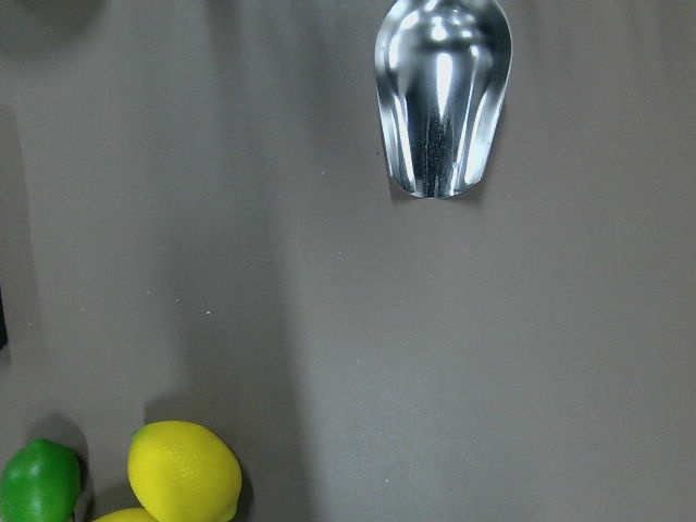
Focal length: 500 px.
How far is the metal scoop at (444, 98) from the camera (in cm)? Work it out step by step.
Real size ≈ 9.1 cm
Endpoints: (378, 98), (502, 98)
Size in pixels = 502 - 378 = 124 px
Distance = focal length * real size / size in pixels = 500 * 9.1 / 124 = 36.7 cm
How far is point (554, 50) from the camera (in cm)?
38.9
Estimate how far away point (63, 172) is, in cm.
40.7
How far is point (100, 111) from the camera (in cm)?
40.5
